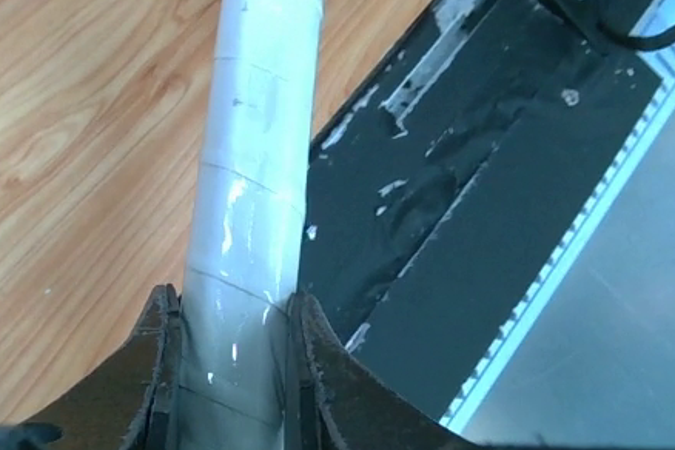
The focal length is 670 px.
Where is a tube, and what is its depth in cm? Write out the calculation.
Pixel: (248, 216)
Edge pixels: (194, 208), (303, 216)
Size in pixels = √((303 − 194)² + (216 − 208)²) = 109 px
Real size ≈ 2.5 cm
Depth = focal length × real size ÷ size in pixels = 670 × 2.5 ÷ 109 = 15.4 cm
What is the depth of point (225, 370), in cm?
13.2
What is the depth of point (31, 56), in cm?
24.8
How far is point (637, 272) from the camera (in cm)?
32.6
